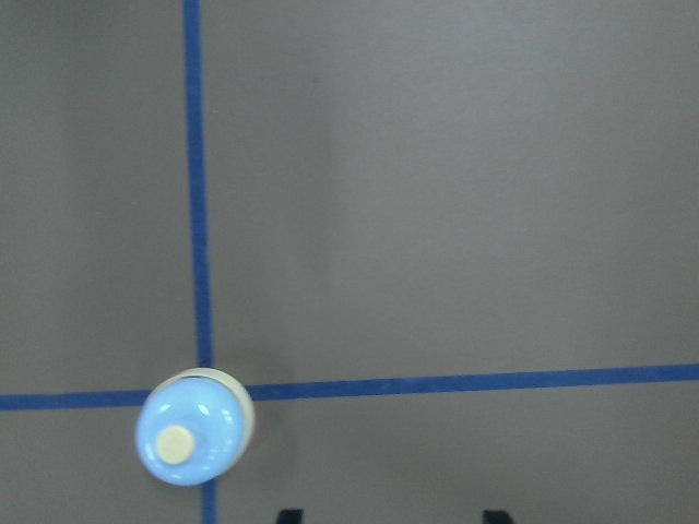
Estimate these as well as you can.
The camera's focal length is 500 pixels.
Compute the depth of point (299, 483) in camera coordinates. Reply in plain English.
Roughly 0.308 m from the viewpoint.

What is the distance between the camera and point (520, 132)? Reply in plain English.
It's roughly 0.300 m from the lens.

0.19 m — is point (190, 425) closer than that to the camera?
No.

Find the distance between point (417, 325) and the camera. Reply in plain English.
Approximately 0.304 m.

